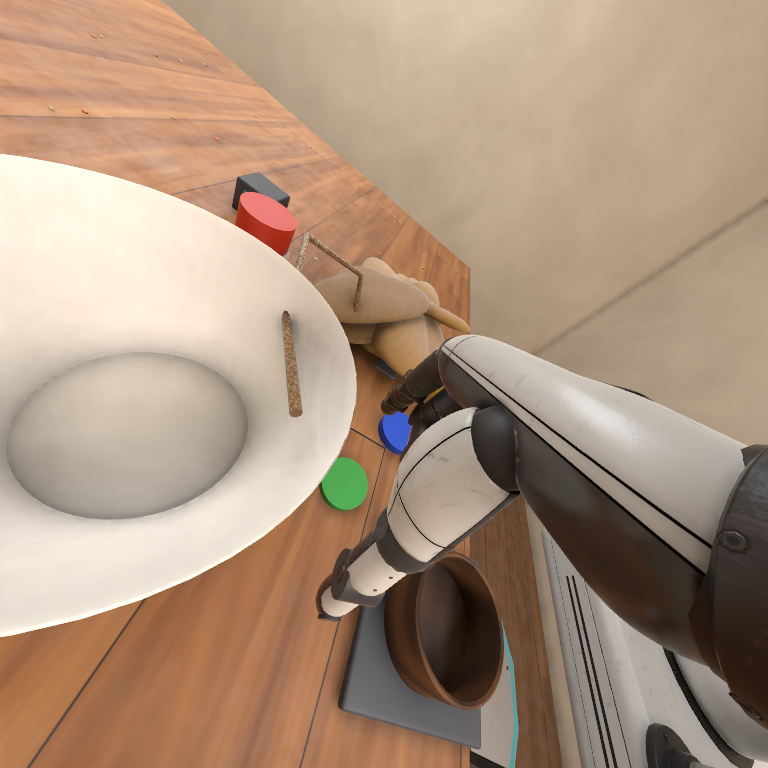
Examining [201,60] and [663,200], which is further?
[663,200]

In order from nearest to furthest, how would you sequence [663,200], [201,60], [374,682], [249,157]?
[374,682] < [249,157] < [201,60] < [663,200]

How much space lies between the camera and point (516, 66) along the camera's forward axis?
1348 mm

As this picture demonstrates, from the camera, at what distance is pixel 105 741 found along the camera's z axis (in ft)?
0.48

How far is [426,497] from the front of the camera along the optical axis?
10.5 cm

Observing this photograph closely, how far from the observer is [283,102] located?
5.363 ft

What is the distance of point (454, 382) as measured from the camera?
5.41 inches

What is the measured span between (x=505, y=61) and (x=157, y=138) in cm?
178.4

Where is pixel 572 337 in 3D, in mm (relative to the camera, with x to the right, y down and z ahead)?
(1439, -355, 2092)

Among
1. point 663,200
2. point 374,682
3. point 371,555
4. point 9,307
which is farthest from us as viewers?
point 663,200

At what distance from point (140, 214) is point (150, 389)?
0.449ft

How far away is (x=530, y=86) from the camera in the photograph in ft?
4.53

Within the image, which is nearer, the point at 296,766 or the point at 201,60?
the point at 296,766

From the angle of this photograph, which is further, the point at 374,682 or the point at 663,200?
the point at 663,200

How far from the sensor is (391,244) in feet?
2.38

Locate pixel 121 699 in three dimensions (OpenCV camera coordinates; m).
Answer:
(-0.149, 0.179, 0.155)

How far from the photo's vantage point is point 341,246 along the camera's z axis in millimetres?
572

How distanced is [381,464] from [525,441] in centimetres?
26.9

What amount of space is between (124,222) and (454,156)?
1980 millimetres

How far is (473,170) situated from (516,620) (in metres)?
2.36

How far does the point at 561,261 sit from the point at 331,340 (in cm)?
220.0

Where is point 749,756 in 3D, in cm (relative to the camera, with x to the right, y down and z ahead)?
(40.6, 41.4, 30.5)

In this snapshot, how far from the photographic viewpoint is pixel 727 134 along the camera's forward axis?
1.34m
